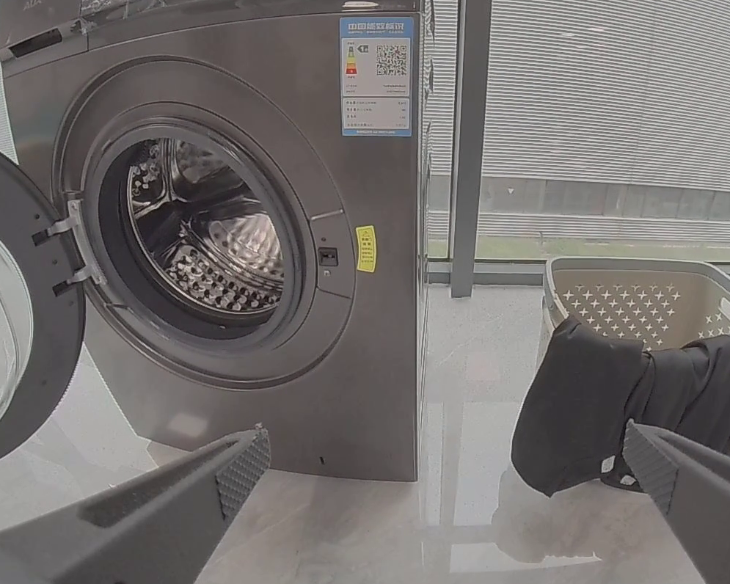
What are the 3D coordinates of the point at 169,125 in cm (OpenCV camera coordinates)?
(-22.1, -17.5, 38.1)

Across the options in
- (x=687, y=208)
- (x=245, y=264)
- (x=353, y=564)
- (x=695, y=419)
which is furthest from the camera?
(x=687, y=208)

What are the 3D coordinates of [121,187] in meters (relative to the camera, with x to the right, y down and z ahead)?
(-0.358, -0.139, 0.505)

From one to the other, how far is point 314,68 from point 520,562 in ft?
2.393

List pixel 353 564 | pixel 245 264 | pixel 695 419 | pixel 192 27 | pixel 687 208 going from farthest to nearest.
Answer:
pixel 687 208
pixel 245 264
pixel 353 564
pixel 695 419
pixel 192 27

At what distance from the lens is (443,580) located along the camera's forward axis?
513 millimetres

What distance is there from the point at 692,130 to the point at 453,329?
103.1cm

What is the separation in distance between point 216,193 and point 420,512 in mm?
711

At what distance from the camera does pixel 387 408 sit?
54.4 cm

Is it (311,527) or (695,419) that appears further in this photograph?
(311,527)

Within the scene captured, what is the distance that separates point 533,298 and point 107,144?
1.130 meters

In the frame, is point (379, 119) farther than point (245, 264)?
No

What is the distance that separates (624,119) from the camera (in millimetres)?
916

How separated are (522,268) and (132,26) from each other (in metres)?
1.173

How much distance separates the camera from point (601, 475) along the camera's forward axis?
49.3 centimetres

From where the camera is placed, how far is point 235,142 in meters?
0.384

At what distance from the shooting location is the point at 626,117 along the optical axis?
2.987 feet

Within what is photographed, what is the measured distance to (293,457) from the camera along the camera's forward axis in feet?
2.165

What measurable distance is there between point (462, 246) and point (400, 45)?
2.723 feet

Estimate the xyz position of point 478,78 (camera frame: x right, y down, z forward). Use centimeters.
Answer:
(26.7, -52.8, 81.8)

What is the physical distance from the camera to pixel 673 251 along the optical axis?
3.662 ft

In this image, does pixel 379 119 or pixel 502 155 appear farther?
pixel 502 155

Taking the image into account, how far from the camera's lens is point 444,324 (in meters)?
1.064
